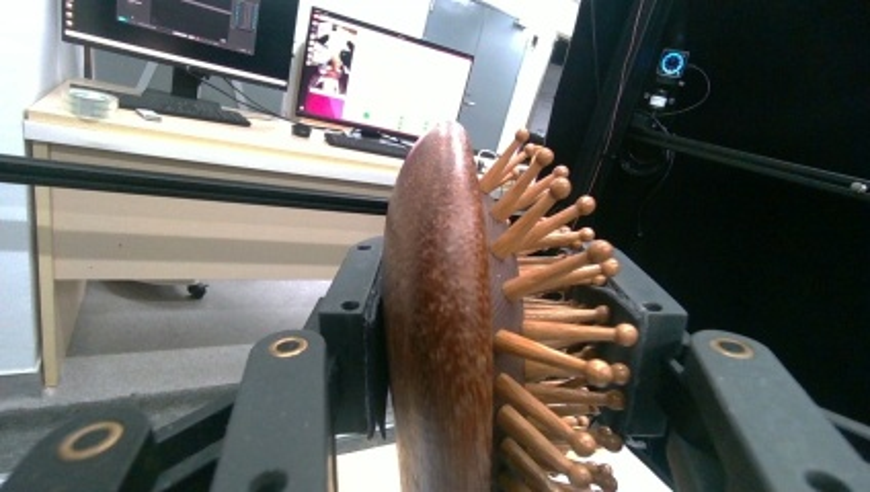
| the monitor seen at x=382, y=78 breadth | 0.360 meters. |
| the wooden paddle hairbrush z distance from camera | 0.084 meters. |
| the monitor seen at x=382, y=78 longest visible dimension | 0.605 meters. |
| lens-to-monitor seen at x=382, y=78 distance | 1.593 meters. |
